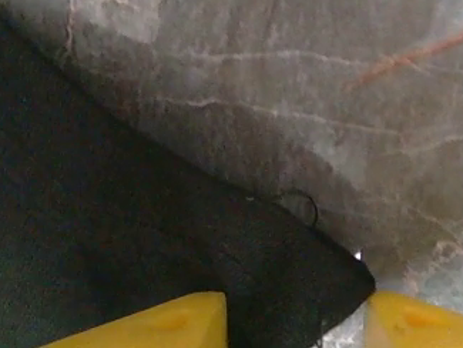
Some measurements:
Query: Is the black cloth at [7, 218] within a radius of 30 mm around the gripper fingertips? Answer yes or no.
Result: no
